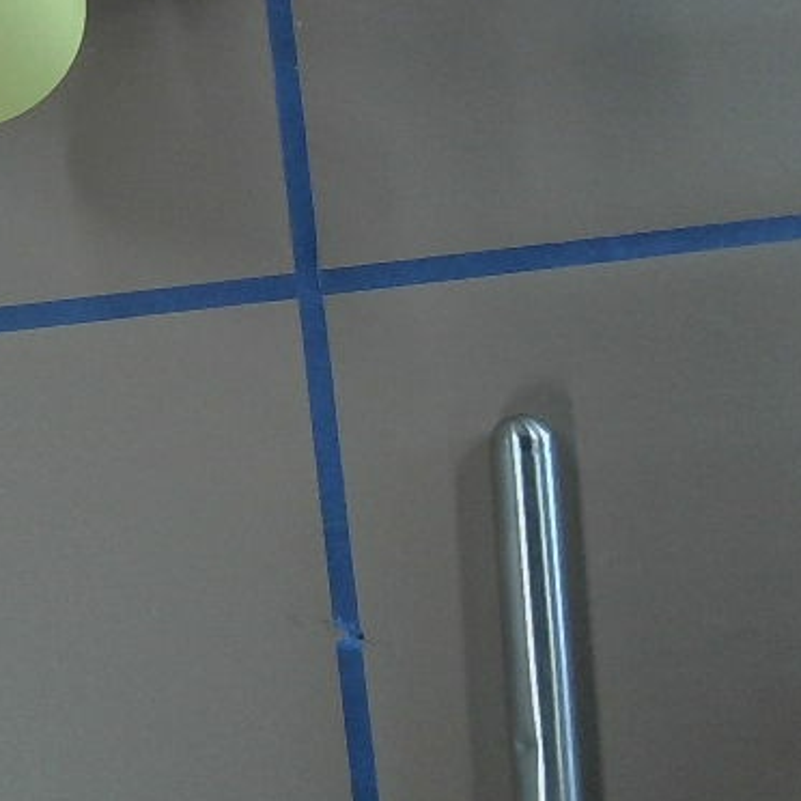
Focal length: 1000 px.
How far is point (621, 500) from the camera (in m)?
0.384
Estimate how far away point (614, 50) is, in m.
0.386
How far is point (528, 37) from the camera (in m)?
0.387
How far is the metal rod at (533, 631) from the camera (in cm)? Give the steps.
Actual span ≈ 2.4 cm
Opposite edges: (507, 633), (572, 629)
Span in the image = √((572 − 507)² + (633 − 629)²) = 65 px
Distance from the camera = focal length × actual span / span in the image = 1000 × 2.4 / 65 = 36.9 cm
